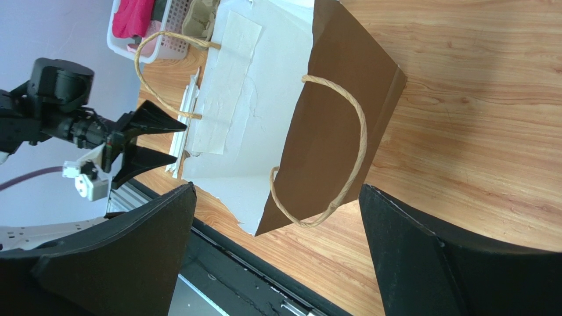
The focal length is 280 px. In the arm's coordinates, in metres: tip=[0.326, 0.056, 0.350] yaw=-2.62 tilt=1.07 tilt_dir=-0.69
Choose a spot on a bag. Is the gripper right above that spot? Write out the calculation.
Bag: pixel (244, 127)
Going straight down, the gripper lands at: (399, 182)
Gap right in the picture ≈ -0.138 m
Gap up in the picture ≈ 0.069 m
Picture right, in the arm's axes = (cos(yaw), sin(yaw)) = (cos(-2.62), sin(-2.62)) = (-0.867, -0.498)
Picture up, in the arm's axes = (-sin(yaw), cos(yaw)) = (0.498, -0.867)
Move = gap right × picture right + gap up × picture up = -0.138 × (-0.867, -0.498) + 0.069 × (0.498, -0.867) = (0.154, 0.009) m
Target = tip + move = (0.326, 0.056) + (0.154, 0.009) = (0.480, 0.065) m
Length of the move = √(0.154² + 0.009²) = 0.154 m
Lined up (within 0.02 m)? 0.154 ≥ 0.02, so no
